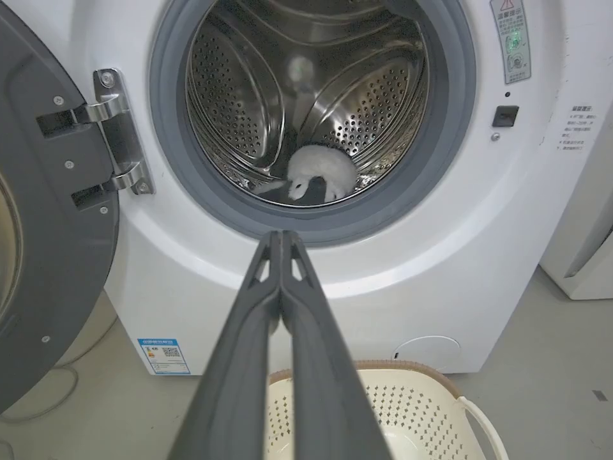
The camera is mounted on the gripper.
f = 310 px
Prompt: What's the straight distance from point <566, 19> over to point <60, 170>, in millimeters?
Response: Around 476 millimetres.

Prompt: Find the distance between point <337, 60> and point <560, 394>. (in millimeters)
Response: Around 762 millimetres.

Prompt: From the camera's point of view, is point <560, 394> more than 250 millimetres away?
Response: Yes.

